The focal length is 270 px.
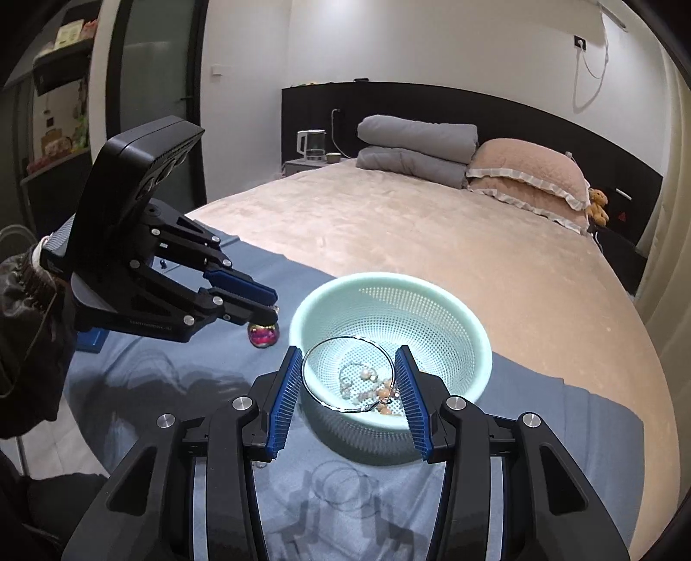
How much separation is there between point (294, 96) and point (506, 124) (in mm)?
1625

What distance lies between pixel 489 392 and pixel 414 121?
133.6 cm

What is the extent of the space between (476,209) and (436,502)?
0.940m

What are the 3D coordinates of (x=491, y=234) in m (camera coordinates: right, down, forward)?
(0.426, -0.153, 0.679)

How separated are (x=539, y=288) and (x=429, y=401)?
0.548 meters

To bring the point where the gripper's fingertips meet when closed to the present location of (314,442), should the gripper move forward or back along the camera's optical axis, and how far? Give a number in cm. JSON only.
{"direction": "forward", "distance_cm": 9.6}

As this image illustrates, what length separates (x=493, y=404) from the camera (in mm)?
253

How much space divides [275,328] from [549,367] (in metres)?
0.394

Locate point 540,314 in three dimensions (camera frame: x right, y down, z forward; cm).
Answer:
(35.7, 5.1, 38.5)

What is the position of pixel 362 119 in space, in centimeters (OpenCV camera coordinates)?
(12.1, -116.7, 158.3)

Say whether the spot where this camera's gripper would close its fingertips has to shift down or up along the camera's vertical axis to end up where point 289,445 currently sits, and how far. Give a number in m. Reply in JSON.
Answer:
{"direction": "down", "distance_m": 0.118}

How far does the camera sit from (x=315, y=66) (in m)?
1.555

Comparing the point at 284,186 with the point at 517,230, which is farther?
the point at 284,186

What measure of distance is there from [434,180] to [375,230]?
761 millimetres

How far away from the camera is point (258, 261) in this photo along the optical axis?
0.480 m

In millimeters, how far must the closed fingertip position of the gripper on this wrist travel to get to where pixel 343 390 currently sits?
166

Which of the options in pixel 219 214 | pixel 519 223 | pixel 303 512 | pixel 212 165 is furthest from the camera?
pixel 212 165

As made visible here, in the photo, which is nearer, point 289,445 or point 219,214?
point 289,445

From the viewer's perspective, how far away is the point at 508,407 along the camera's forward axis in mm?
246

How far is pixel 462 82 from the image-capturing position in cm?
114.2

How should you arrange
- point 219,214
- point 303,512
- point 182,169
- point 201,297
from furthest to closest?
point 182,169, point 219,214, point 303,512, point 201,297

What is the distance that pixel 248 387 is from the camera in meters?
0.269

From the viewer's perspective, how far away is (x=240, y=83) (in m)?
1.441

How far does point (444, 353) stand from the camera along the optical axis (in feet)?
0.968

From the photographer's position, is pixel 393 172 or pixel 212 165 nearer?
pixel 393 172

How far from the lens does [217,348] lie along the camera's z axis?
12.22 inches

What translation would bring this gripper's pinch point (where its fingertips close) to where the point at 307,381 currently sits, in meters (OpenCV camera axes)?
(-0.032, 0.040, 0.073)
